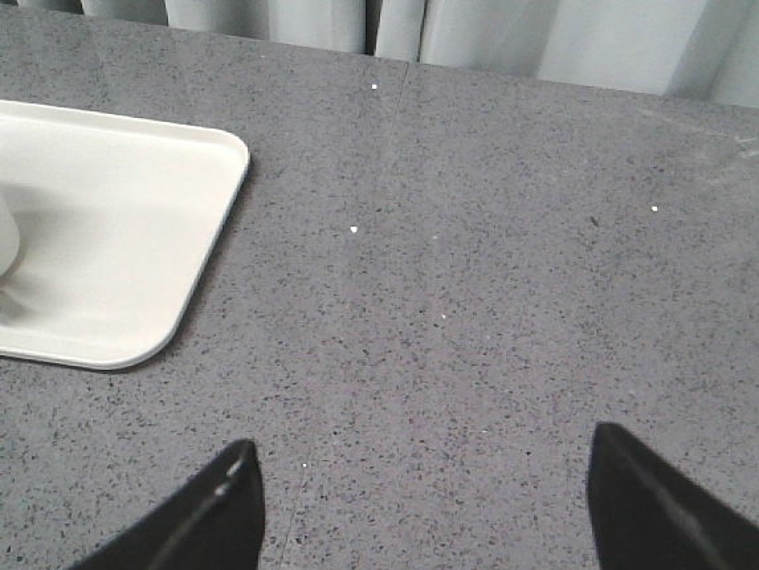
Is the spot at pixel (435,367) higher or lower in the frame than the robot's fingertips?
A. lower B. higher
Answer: B
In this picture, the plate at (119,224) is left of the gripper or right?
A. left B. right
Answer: A
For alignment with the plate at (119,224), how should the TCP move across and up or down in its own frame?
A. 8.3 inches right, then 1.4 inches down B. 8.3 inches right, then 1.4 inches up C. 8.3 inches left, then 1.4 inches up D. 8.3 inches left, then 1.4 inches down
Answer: D
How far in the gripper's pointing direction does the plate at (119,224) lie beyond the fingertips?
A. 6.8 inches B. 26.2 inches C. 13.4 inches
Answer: C
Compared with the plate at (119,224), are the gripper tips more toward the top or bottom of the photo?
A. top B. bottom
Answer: B
